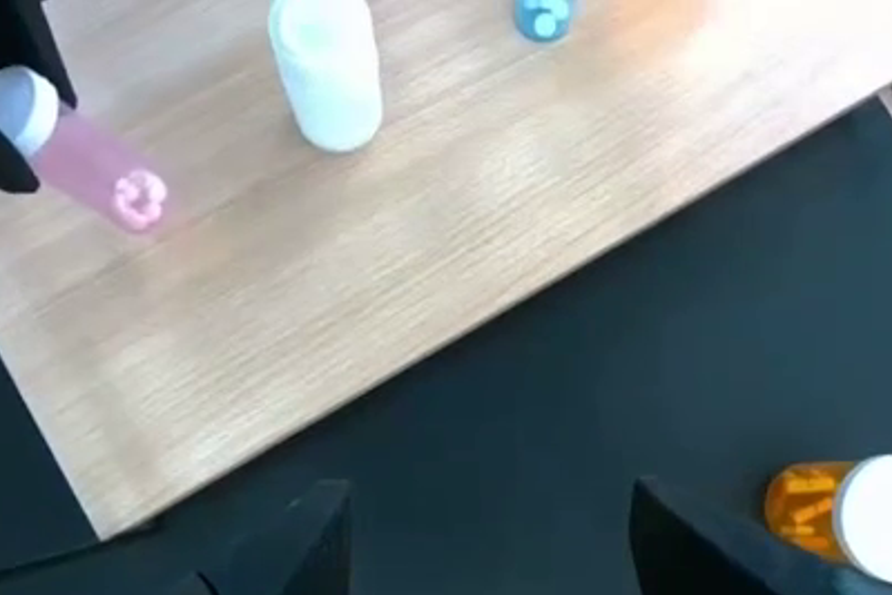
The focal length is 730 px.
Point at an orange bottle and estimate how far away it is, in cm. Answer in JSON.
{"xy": [868, 515], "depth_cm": 25.1}
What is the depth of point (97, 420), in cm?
26.7
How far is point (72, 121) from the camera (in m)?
0.211
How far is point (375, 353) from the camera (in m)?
0.272
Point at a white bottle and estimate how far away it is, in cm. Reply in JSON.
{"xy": [326, 70], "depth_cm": 22.3}
